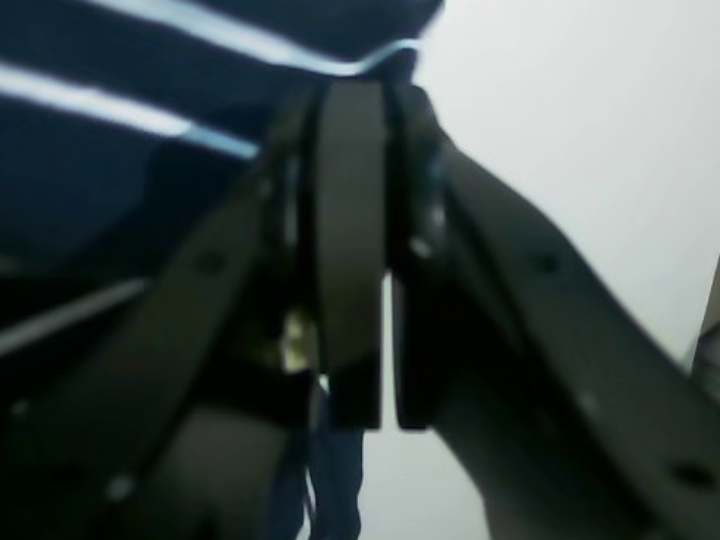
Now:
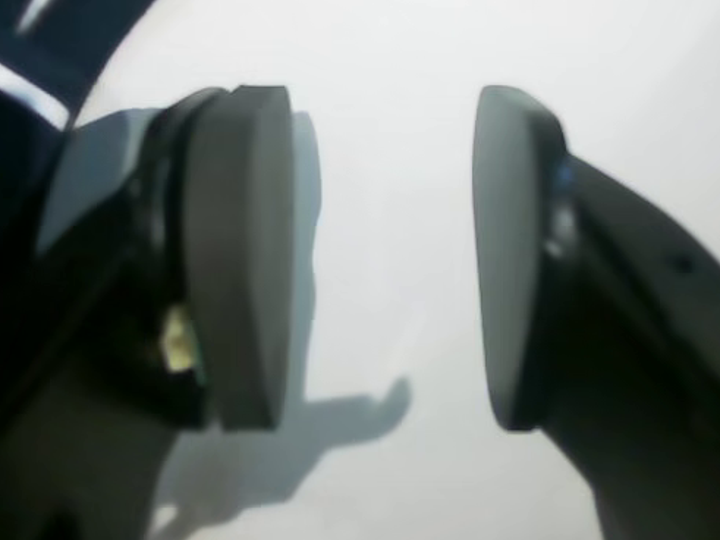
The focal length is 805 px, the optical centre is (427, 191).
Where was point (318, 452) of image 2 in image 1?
hidden
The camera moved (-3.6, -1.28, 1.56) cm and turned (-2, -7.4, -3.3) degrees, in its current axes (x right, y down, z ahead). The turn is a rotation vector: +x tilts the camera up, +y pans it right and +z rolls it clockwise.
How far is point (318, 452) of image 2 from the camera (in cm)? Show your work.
Same point in image 1: hidden, so can't triangulate
Depth ≈ 20.1 cm
